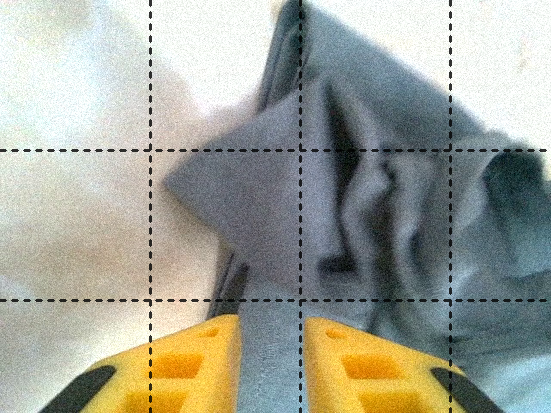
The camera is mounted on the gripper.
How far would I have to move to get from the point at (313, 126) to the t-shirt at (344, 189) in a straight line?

24 millimetres

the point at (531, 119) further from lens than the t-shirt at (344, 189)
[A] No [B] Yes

[B]

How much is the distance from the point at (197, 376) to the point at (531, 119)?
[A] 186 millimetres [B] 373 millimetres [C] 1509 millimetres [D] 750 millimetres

[B]

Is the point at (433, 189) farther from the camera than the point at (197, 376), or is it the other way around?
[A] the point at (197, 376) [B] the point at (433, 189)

[B]

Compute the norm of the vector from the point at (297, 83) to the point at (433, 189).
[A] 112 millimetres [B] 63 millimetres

[B]

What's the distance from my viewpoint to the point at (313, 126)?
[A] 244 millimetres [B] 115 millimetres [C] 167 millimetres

[B]

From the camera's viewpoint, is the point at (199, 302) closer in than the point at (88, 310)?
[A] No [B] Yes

[A]

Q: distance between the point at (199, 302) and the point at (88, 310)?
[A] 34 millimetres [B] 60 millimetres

[A]

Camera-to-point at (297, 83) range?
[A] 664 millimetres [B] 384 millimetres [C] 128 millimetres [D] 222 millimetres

[C]

